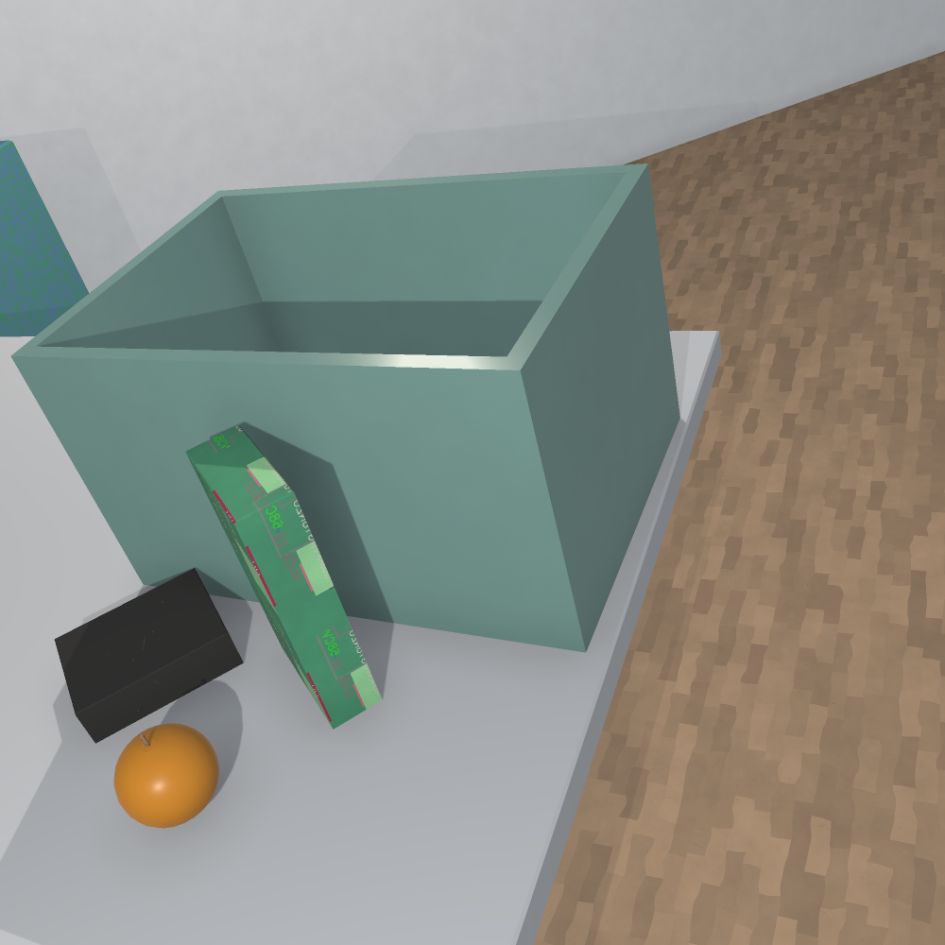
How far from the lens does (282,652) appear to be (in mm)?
727

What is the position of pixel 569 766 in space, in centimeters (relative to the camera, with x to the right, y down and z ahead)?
(5.7, 17.3, 59.6)

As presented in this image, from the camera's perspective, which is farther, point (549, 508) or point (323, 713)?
point (323, 713)

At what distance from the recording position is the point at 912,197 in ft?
8.643

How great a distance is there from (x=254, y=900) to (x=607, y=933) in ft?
2.777

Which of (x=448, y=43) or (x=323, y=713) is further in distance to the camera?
(x=448, y=43)

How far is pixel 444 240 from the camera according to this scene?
803 millimetres

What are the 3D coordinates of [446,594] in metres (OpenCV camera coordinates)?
(-0.017, 0.082, 0.680)

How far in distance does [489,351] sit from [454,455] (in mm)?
281

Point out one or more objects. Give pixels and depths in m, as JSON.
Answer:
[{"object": "box", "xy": [285, 572], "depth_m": 0.585}]

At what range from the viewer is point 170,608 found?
2.440 ft

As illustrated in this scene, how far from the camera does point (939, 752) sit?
1.383 m

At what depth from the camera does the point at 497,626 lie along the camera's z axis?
681 millimetres

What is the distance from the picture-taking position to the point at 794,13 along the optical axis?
3.152 meters

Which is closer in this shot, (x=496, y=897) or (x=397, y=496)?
(x=496, y=897)

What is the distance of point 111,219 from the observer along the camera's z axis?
284.5cm

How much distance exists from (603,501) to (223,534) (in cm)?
27.5

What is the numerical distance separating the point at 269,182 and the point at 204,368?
2459 mm
